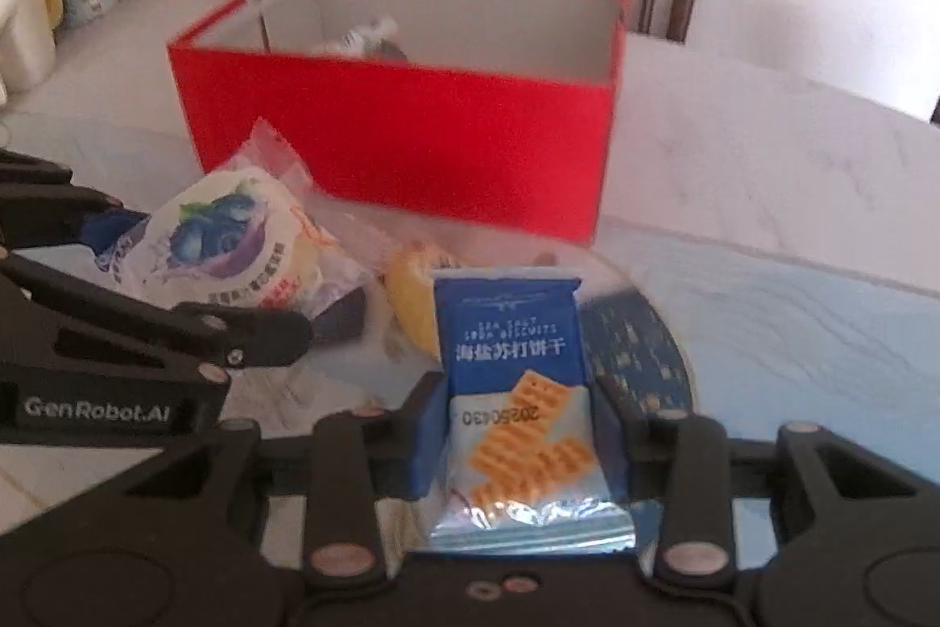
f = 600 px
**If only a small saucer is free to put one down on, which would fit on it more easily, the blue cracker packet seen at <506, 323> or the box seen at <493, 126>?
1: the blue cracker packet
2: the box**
1: the blue cracker packet

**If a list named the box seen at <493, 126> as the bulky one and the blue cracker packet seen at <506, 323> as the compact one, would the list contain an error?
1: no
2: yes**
1: no

